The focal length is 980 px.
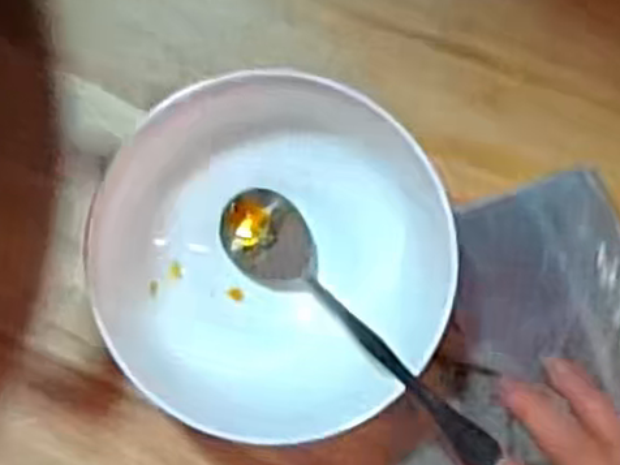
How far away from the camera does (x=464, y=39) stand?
504 mm

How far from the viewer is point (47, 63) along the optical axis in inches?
19.48

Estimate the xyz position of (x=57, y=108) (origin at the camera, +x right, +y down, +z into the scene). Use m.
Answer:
(-0.129, -0.064, 0.497)

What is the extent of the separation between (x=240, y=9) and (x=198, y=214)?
0.367ft

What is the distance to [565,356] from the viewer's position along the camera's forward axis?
473 millimetres

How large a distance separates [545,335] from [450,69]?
141 millimetres

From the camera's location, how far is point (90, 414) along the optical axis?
48.8 centimetres

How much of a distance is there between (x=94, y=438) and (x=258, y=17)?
229 millimetres

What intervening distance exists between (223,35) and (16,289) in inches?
6.58

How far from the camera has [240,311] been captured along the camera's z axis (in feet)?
1.544

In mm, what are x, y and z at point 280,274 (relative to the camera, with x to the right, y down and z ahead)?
(-14, 20, 467)

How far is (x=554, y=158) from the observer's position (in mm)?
503

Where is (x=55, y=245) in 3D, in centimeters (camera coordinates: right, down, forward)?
(-13.0, 0.7, 49.4)

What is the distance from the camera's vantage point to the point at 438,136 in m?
0.504

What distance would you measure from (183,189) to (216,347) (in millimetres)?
78

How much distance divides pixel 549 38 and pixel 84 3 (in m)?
0.236

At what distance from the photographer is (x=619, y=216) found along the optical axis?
19.41 inches

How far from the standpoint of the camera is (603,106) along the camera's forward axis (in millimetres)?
503
